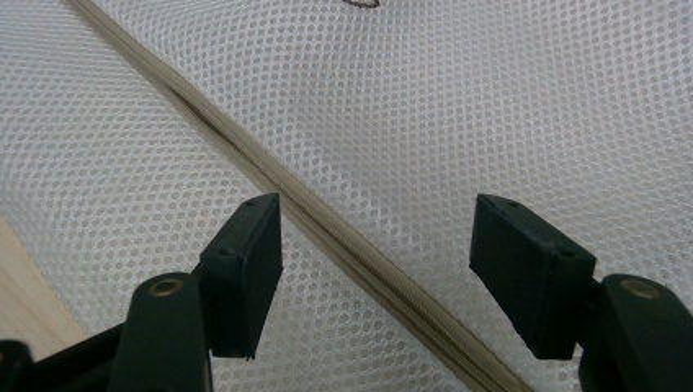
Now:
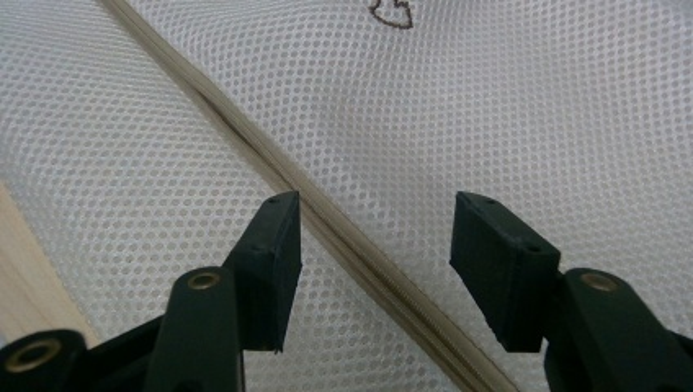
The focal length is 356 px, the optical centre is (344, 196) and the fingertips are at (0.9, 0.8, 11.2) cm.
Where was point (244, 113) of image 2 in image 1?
[215, 105]
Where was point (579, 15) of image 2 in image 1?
out of view
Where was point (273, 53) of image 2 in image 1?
[239, 42]
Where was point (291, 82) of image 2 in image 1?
[259, 70]
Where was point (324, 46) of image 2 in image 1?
[289, 31]
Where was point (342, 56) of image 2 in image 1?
[308, 40]
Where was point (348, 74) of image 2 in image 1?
[316, 58]
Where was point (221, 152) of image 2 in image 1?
[195, 145]
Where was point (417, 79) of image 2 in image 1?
[388, 58]
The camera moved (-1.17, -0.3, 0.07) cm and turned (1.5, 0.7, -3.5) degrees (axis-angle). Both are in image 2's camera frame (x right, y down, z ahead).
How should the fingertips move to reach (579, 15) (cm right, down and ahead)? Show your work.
Match in image 1: out of view, so can't triangulate
Estimated depth ≈ 17.5 cm
Right of the camera ≈ 11.7 cm
Down from the camera ≈ -9.0 cm
Offset = (right, down, depth) - fingertips = (11.7, -9.0, 17.5) - (0.9, 0.8, 11.2) = (10.8, -9.8, 6.3) cm
Would the fingertips close on that exact spot? no
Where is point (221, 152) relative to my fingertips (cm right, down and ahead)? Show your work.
Match in image 1: (195, 145)
Lens distortion: small
With the camera's turn undone = (195, 145) rotated by (-1.5, -0.7, 3.5) degrees = (194, 145)
Disparity in x = 194 - 221 = -27 px
Pixels from centre = 194 - 344 = -150 px
Depth = (focal length * move right - pixels from centre * move ahead) / disparity = (356 * (-1.17) - (-150) * 0.07) / (-27) = (-416.52 - (-10.5)) / (-27) = -406.02 / (-27) = 15.0 cm
Right of the camera = (x - centre x) * depth / focal length = (221 - 344) * 15.0 / 356 = -5.2 cm
Down from the camera = (y - centre y) * depth / focal length = (152 - 196) * 15.0 / 356 = -1.9 cm
Offset = (right, down, depth) - fingertips = (-5.2, -1.9, 15.0) - (0.9, 0.8, 11.2) = (-6.1, -2.7, 3.8) cm
Would the fingertips close on that exact spot? no
